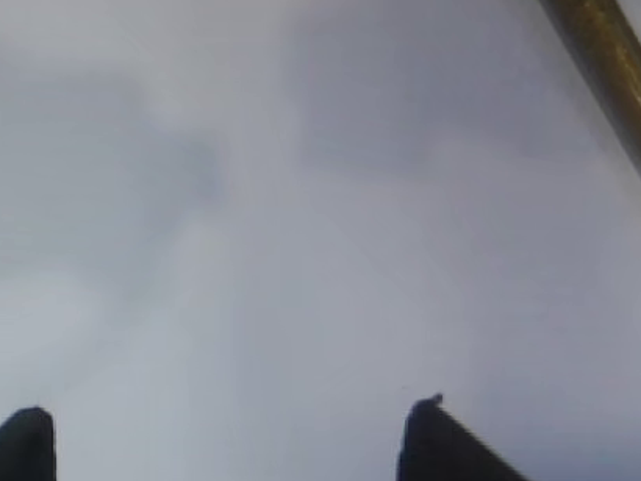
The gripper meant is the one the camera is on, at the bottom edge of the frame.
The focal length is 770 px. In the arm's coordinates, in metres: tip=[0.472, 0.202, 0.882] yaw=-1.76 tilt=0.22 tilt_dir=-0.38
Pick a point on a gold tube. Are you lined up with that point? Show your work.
Gold tube: pixel (632, 94)
Where the gripper would land: (207, 305)
Offset right in the image: about 0.120 m
Offset up in the image: about 0.065 m
Image right, in the arm's axes = (cos(yaw), sin(yaw)) = (cos(-1.76), sin(-1.76)) = (-0.188, -0.982)
Image up, in the arm's axes = (-sin(yaw), cos(yaw)) = (0.982, -0.188)
Move = offset right * image right + offset up * image up = 0.120 * (-0.188, -0.982) + 0.065 * (0.982, -0.188) = (0.041, -0.130) m
Goal = tip + move = (0.472, 0.202) + (0.041, -0.130) = (0.513, 0.072) m
Distance to move = sqrt(0.041^2 + (-0.130)^2) = 0.136 m
Lined up (within 0.02 m)? 0.136 >= 0.02, so no
